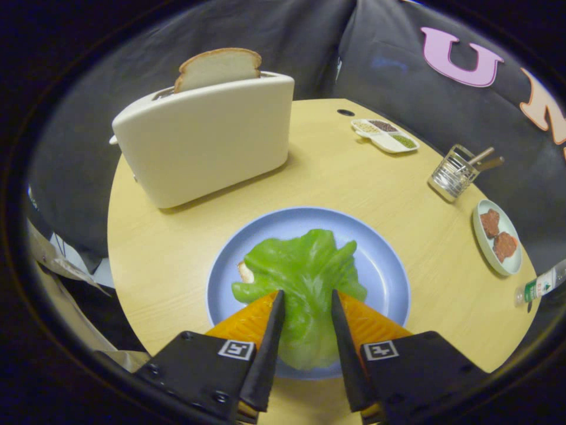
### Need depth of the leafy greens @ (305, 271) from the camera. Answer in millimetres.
Around 151 mm.

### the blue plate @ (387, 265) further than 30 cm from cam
No.

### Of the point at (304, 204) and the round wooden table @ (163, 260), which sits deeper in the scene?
The point at (304, 204).

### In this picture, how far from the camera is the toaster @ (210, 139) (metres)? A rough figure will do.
Around 0.19 m.

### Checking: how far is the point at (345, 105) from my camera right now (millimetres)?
Around 557 mm.

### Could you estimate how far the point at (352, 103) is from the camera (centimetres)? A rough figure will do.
Around 59 cm.

